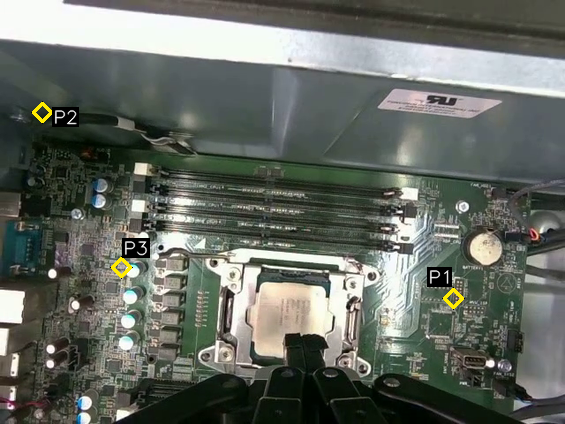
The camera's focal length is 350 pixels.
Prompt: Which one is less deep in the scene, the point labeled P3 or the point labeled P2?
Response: point labeled P2

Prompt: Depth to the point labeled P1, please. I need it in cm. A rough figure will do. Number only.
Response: 21

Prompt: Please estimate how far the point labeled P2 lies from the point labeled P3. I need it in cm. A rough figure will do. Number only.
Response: 9

